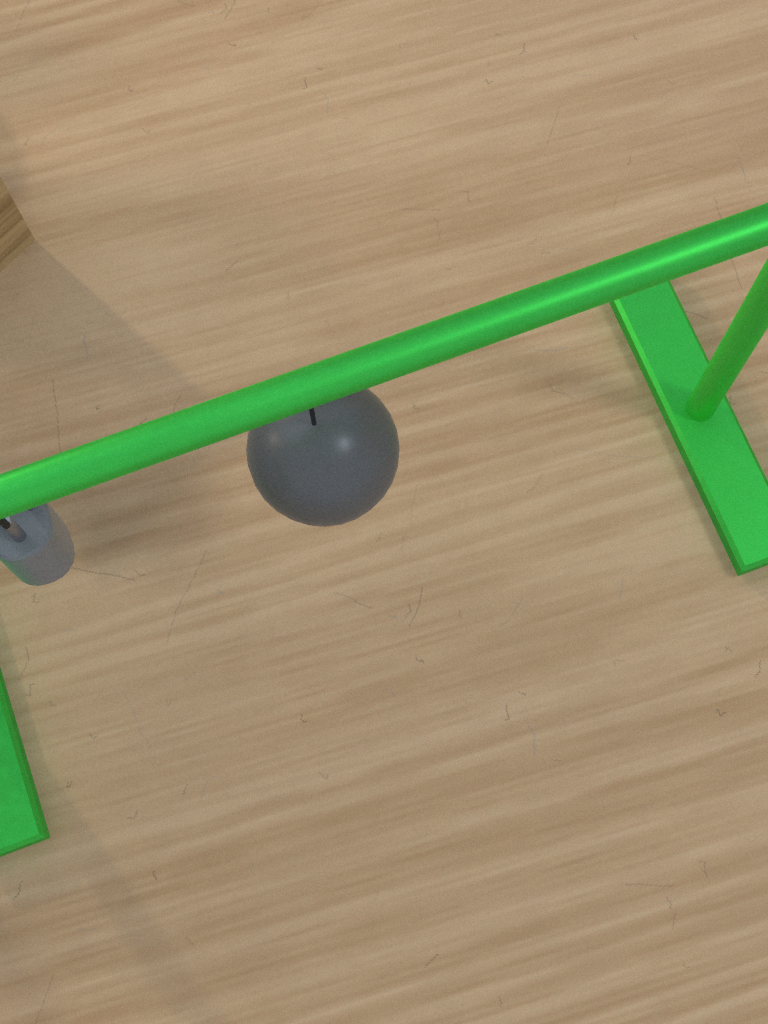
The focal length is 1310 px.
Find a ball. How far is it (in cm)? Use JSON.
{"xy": [326, 460], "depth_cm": 45.9}
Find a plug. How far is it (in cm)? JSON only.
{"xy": [37, 546], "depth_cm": 45.7}
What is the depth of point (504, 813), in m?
0.584
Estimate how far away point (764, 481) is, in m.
0.614
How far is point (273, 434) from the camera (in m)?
0.464
